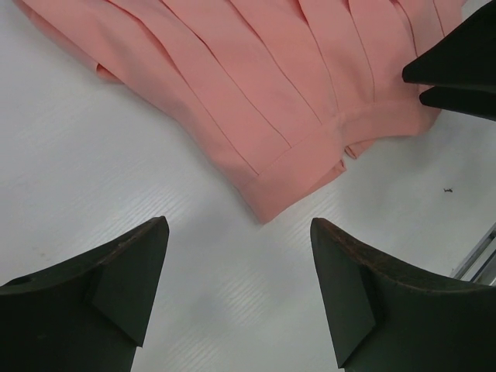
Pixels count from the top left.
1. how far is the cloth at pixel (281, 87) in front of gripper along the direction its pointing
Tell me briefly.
Still 7 in.
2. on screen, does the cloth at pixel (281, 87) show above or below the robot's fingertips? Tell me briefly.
The cloth at pixel (281, 87) appears above the robot's fingertips in the shot.
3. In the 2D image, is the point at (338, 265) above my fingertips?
No.
